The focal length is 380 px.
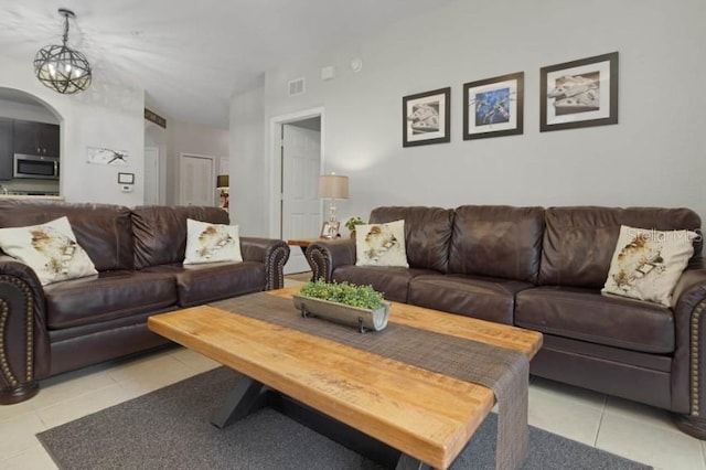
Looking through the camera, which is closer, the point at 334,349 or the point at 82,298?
the point at 334,349

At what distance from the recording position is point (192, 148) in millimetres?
8312

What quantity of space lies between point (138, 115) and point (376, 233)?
4.78 metres

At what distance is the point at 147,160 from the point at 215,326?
7.34 meters

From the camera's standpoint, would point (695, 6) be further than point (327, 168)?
No

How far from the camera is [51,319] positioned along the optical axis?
1.89 meters

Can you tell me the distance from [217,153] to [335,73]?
17.3 feet

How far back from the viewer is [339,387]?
100cm

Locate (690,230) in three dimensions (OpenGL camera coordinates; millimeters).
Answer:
(1902, 28, -2143)

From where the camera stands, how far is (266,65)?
5043 mm

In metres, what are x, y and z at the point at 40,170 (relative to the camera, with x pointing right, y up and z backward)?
(-4.89, 1.01, -5.93)

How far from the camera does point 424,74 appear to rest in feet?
12.2

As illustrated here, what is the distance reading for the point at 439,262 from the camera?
117 inches

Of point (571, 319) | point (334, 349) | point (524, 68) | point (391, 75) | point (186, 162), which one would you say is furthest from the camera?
point (186, 162)

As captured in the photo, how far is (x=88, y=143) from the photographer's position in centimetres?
527

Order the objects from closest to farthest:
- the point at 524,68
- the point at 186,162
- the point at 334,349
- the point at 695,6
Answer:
the point at 334,349 → the point at 695,6 → the point at 524,68 → the point at 186,162

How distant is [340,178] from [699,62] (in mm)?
2876

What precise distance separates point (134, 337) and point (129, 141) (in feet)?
14.8

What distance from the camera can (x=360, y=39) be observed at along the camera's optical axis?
4188mm

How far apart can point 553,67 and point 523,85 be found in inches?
9.4

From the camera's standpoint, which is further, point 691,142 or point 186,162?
point 186,162

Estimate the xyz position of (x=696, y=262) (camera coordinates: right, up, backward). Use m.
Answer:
(1.88, -0.15, -2.08)

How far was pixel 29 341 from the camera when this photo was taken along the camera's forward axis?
1.80 m
